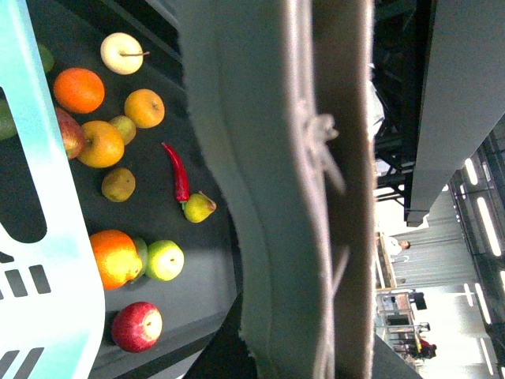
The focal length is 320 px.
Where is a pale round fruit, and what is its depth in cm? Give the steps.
Pixel: (123, 122)
Edges: (117, 116), (132, 138)
Apparent size = sqrt((132 - 117)^2 + (138 - 116)^2) = 27 px
Physical size ≈ 5.0 cm
Depth = focal length * physical size / apparent size = 320 * 5.0 / 27 = 59.3 cm
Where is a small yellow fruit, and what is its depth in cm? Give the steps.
Pixel: (199, 207)
Edges: (187, 218), (207, 198)
Apparent size = sqrt((207 - 187)^2 + (218 - 198)^2) = 28 px
Physical size ≈ 7.1 cm
Depth = focal length * physical size / apparent size = 320 * 7.1 / 28 = 81.1 cm
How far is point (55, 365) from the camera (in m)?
0.199
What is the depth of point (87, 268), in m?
0.207
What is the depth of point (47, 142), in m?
0.191
